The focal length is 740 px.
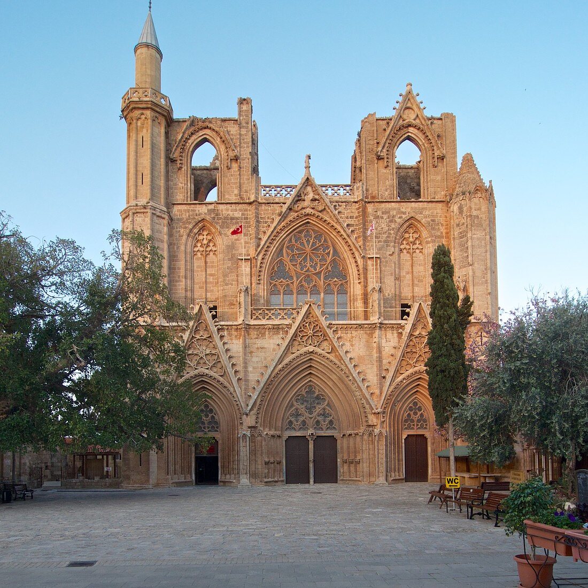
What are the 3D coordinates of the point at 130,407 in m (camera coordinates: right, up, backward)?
(-5.15, -3.59, -23.22)

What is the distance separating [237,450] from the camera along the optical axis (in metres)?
29.6

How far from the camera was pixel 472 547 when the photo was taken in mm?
12766

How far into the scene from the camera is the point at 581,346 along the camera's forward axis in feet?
53.8

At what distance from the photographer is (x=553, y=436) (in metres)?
16.8

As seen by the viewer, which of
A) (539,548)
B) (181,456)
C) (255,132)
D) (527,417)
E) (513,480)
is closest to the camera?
(539,548)

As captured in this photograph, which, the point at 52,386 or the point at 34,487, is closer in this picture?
the point at 52,386

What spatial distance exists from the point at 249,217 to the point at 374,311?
24.2 ft

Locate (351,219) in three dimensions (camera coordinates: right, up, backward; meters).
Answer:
(2.66, 3.43, -34.03)

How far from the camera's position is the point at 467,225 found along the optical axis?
105 feet

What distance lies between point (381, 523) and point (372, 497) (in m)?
7.12

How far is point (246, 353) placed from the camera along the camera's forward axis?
1192 inches

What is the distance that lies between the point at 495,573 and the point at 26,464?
1040 inches

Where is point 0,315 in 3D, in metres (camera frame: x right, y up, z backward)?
(-8.27, -0.60, -20.75)

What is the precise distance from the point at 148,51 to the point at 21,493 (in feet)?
66.3

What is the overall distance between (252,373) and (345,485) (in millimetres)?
5831

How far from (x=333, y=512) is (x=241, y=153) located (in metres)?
20.2

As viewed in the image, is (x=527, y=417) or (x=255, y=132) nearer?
(x=527, y=417)

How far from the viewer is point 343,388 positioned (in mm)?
30328

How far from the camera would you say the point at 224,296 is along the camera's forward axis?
109 ft

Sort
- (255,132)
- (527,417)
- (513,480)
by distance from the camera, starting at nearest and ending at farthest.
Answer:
1. (527,417)
2. (513,480)
3. (255,132)

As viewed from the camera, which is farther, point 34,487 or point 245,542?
point 34,487

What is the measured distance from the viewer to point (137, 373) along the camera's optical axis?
2364 centimetres
